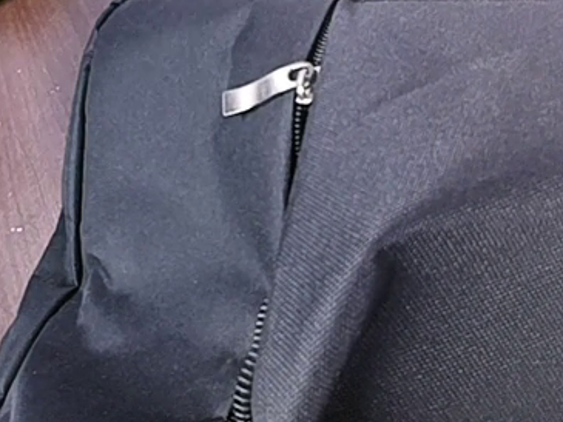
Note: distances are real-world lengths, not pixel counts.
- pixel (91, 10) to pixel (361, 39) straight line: 0.320 m
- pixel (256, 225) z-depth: 0.153 m
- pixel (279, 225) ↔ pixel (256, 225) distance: 0.009 m
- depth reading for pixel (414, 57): 0.126 m
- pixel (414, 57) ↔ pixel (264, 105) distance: 0.047 m
